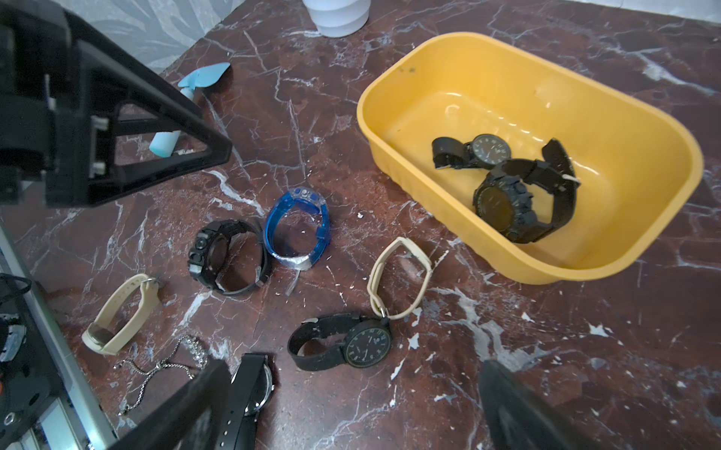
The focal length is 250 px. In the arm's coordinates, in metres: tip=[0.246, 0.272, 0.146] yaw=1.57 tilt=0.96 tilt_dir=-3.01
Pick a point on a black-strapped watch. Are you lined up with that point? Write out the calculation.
Black-strapped watch: pixel (364, 347)
Going straight down, the gripper lands at: (382, 371)
Offset right in the image ≈ -0.012 m
Offset up in the image ≈ 0.016 m
Image right, in the arm's axes = (cos(yaw), sin(yaw)) = (cos(1.57), sin(1.57)) = (0.001, 1.000)
Image up, in the arm's axes = (-sin(yaw), cos(yaw)) = (-1.000, 0.001)
Move = offset right * image right + offset up * image up = -0.012 * (0.001, 1.000) + 0.016 * (-1.000, 0.001) = (-0.016, -0.012) m
Goal = tip + move = (0.246, 0.272) + (-0.016, -0.012) = (0.230, 0.260) m
Length of the move = sqrt((-0.016)^2 + (-0.012)^2) = 0.02000 m
Lined up (within 0.02 m)? 0.02000 >= 0.02, so no
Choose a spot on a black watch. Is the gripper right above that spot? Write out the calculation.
Black watch: pixel (501, 197)
Going straight down, the gripper lands at: (382, 371)
Offset right in the image ≈ 0.107 m
Offset up in the image ≈ 0.119 m
Image right, in the arm's axes = (cos(yaw), sin(yaw)) = (cos(1.57), sin(1.57)) = (0.001, 1.000)
Image up, in the arm's axes = (-sin(yaw), cos(yaw)) = (-1.000, 0.001)
Move = offset right * image right + offset up * image up = 0.107 * (0.001, 1.000) + 0.119 * (-1.000, 0.001) = (-0.119, 0.107) m
Goal = tip + move = (0.246, 0.272) + (-0.119, 0.107) = (0.127, 0.379) m
Length of the move = sqrt((-0.119)^2 + 0.107^2) = 0.160 m
Lined up (within 0.02 m)? 0.160 >= 0.02, so no
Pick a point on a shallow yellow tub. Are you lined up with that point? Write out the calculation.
Shallow yellow tub: pixel (466, 86)
Going straight down, the gripper lands at: (382, 371)
Offset right in the image ≈ 0.114 m
Offset up in the image ≈ 0.280 m
Image right, in the arm's axes = (cos(yaw), sin(yaw)) = (cos(1.57), sin(1.57)) = (0.001, 1.000)
Image up, in the arm's axes = (-sin(yaw), cos(yaw)) = (-1.000, 0.001)
Move = offset right * image right + offset up * image up = 0.114 * (0.001, 1.000) + 0.280 * (-1.000, 0.001) = (-0.280, 0.114) m
Goal = tip + move = (0.246, 0.272) + (-0.280, 0.114) = (-0.034, 0.386) m
Length of the move = sqrt((-0.280)^2 + 0.114^2) = 0.302 m
Lined up (within 0.02 m)? 0.302 >= 0.02, so no
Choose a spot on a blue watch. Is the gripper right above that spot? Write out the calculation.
Blue watch: pixel (304, 197)
Going straight down, the gripper lands at: (382, 371)
Offset right in the image ≈ -0.070 m
Offset up in the image ≈ 0.145 m
Image right, in the arm's axes = (cos(yaw), sin(yaw)) = (cos(1.57), sin(1.57)) = (0.001, 1.000)
Image up, in the arm's axes = (-sin(yaw), cos(yaw)) = (-1.000, 0.001)
Move = offset right * image right + offset up * image up = -0.070 * (0.001, 1.000) + 0.145 * (-1.000, 0.001) = (-0.145, -0.070) m
Goal = tip + move = (0.246, 0.272) + (-0.145, -0.070) = (0.101, 0.202) m
Length of the move = sqrt((-0.145)^2 + (-0.070)^2) = 0.161 m
Lined up (within 0.02 m)? 0.161 >= 0.02, so no
